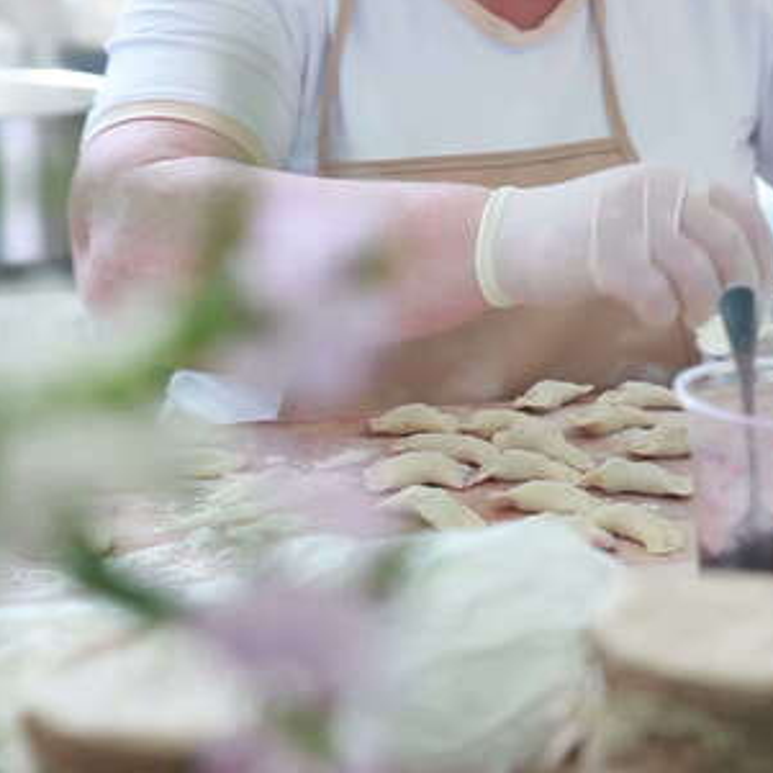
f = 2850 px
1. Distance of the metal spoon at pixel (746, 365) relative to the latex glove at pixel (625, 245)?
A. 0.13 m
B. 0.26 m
B
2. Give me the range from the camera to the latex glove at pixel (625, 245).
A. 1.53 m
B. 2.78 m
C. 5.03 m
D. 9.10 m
A
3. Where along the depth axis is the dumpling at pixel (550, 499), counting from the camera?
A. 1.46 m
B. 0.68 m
A
